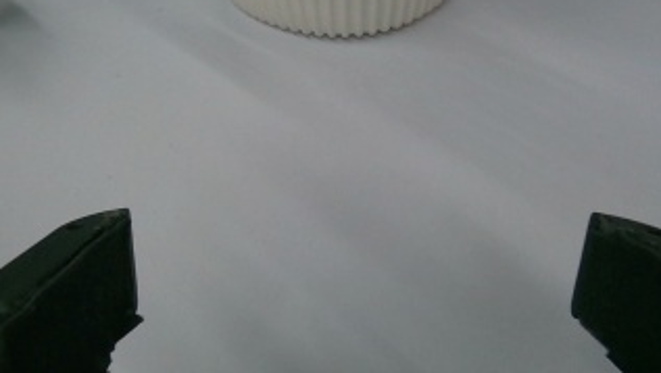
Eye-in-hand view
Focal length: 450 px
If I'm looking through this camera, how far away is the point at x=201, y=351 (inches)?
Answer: about 6 in
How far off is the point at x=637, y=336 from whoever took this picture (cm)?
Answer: about 8 cm
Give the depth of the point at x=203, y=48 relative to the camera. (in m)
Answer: about 0.25 m
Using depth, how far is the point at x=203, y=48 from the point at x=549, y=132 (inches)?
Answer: about 7 in
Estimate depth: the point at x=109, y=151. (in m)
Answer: about 0.20 m
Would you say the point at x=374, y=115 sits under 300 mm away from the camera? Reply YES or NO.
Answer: YES
